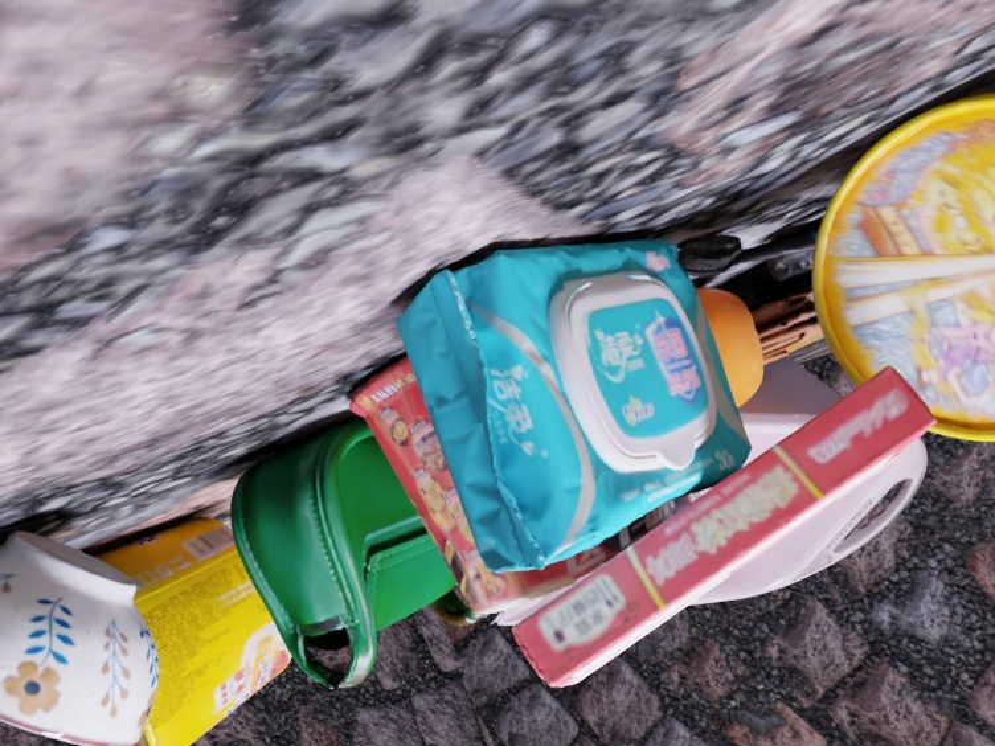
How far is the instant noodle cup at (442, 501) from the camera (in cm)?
51.9
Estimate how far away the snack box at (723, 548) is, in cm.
42.9
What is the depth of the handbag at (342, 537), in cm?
60.0
